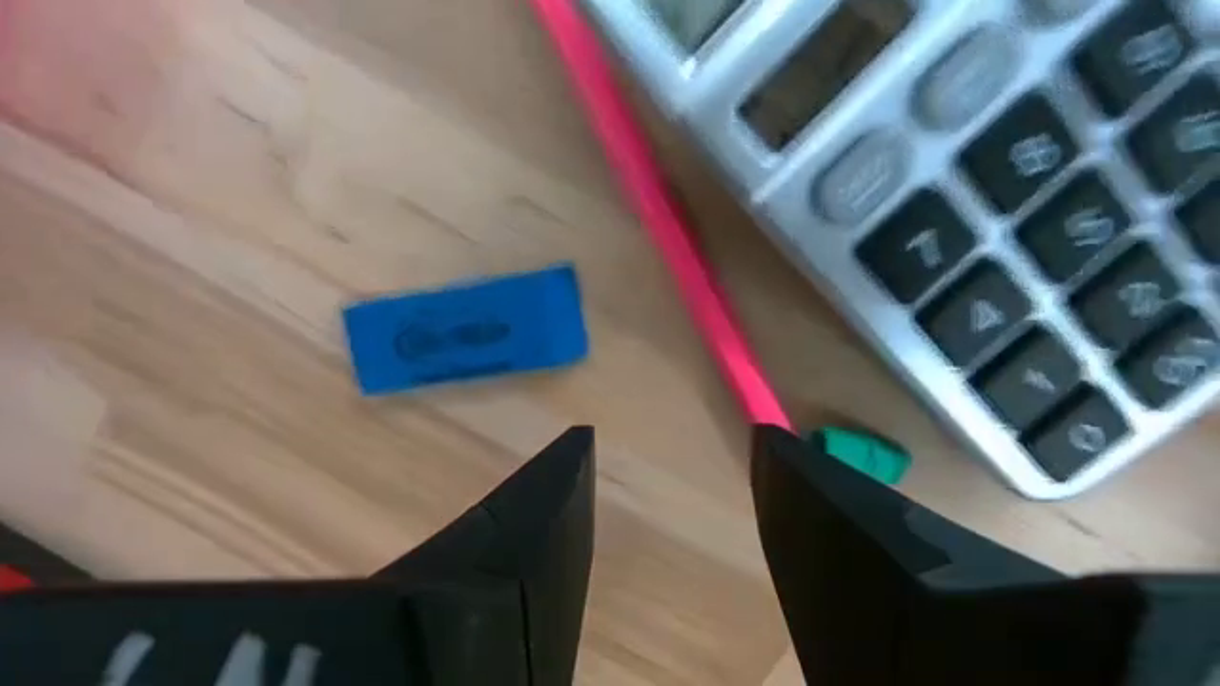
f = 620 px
Q1. If the blue eraser were shoved straight away from the calculator, which way would it slide in the camera's view, left or right?
A1. left

Q2. From the camera's angle, does the calculator head right if it's pushed at the blue eraser?
A2. no

